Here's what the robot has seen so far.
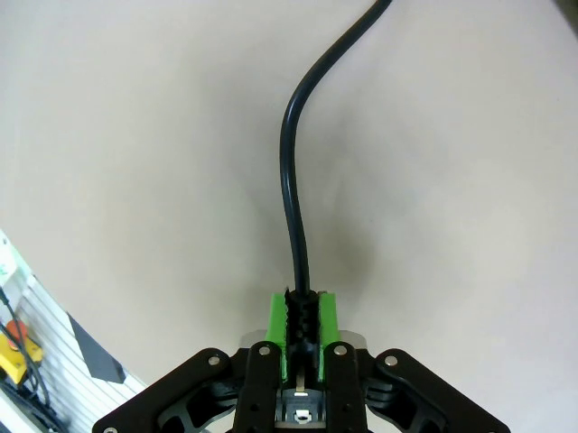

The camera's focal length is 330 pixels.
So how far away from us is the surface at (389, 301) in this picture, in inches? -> About 7.1 inches
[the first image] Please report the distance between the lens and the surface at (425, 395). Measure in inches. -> About 3.1 inches
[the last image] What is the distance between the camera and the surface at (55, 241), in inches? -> About 7.3 inches
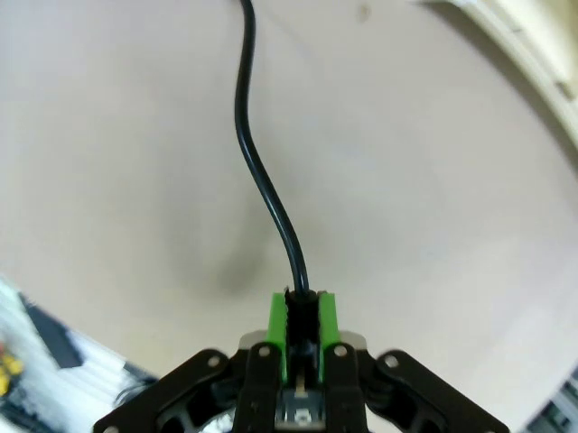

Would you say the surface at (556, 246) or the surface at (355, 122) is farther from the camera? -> The surface at (556, 246)
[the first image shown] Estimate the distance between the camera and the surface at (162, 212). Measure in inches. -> About 6.8 inches
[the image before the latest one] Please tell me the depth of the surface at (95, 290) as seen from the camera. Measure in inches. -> About 7.6 inches
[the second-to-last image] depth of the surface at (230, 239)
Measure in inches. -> About 6.9 inches
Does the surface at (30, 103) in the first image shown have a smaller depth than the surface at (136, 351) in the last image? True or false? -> True
